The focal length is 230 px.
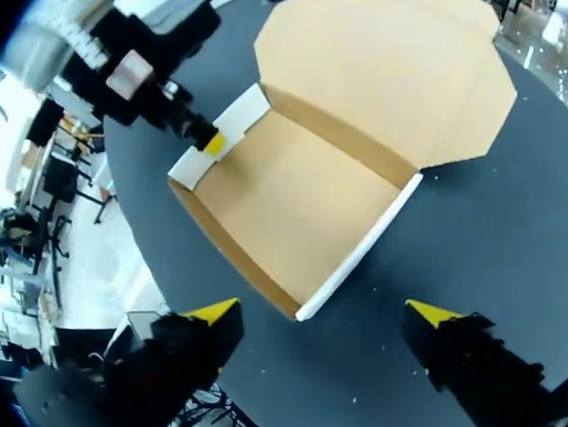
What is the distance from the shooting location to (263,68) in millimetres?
220

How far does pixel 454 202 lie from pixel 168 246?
0.311m

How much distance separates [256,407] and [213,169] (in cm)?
25.9

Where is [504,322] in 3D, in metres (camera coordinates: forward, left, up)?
(0.123, -0.202, -0.106)

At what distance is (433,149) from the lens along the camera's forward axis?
13.8 cm

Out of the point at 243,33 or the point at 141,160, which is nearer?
the point at 141,160

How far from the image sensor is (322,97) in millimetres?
186

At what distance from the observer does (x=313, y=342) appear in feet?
0.574

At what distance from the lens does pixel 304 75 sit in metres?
0.190

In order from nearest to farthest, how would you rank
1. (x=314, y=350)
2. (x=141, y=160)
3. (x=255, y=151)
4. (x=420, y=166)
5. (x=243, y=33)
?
1. (x=420, y=166)
2. (x=314, y=350)
3. (x=255, y=151)
4. (x=141, y=160)
5. (x=243, y=33)

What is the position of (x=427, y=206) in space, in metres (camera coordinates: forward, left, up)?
(0.182, -0.130, 0.006)

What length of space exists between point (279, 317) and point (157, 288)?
1.235 metres

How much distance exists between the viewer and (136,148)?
0.335 m

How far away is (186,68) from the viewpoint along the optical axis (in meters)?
0.376

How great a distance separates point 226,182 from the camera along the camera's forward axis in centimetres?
24.6

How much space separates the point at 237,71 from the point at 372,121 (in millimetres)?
265

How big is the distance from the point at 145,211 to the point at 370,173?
28.6 centimetres

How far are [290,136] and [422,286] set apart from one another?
19.9 centimetres

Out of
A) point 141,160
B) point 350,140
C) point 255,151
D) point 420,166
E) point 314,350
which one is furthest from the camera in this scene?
point 141,160

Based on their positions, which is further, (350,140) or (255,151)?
(255,151)

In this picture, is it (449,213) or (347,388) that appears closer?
(347,388)

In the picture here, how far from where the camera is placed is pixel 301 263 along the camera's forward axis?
198 millimetres

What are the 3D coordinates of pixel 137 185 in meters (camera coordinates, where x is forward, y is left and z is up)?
(0.302, 0.227, 0.042)
